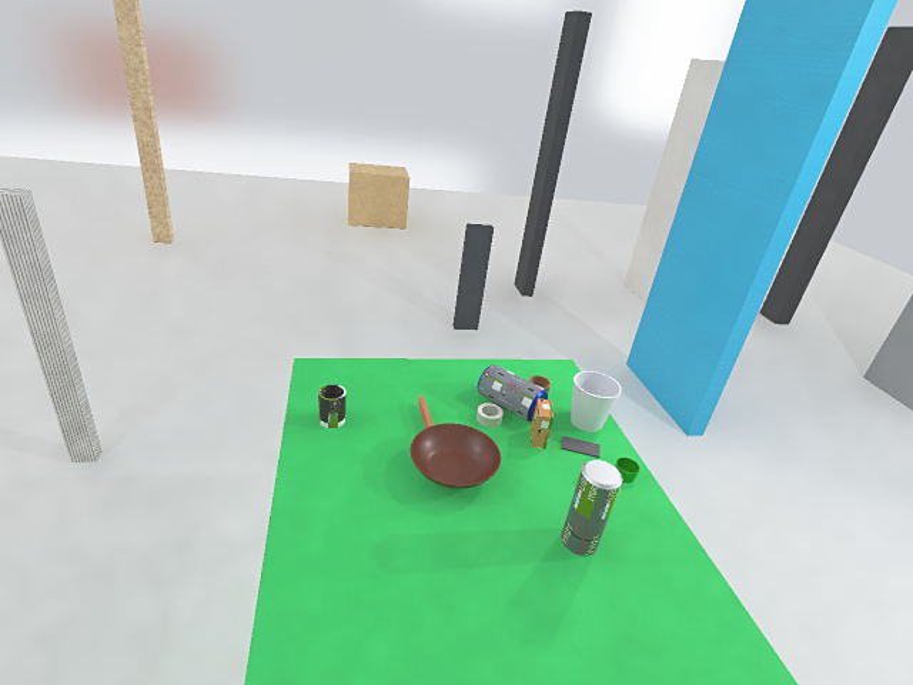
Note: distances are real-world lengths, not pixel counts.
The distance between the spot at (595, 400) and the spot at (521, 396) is 131 mm.
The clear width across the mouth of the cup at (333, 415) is 39 mm.
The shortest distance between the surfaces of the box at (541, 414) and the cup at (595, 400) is 55 mm.
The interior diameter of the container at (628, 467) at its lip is 36 mm.
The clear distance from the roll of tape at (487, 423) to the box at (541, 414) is 54 mm.
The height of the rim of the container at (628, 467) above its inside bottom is 18 mm.
